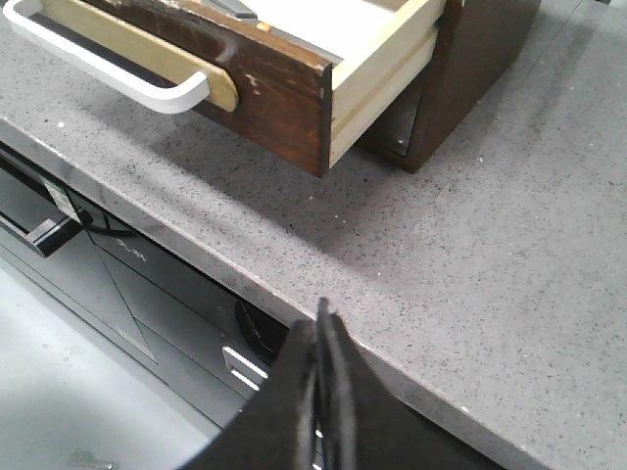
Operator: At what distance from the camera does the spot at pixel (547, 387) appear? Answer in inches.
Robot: The spot at pixel (547, 387) sits about 12.7 inches away.
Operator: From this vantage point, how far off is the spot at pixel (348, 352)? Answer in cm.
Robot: 9.4 centimeters.
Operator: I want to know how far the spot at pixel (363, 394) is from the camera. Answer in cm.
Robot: The camera is 8.0 centimeters from the spot at pixel (363, 394).
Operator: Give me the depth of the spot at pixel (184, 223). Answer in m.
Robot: About 0.399 meters.
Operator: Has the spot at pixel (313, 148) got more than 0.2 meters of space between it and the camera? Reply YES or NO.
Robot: YES
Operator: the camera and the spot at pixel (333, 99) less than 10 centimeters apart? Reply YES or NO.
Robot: NO
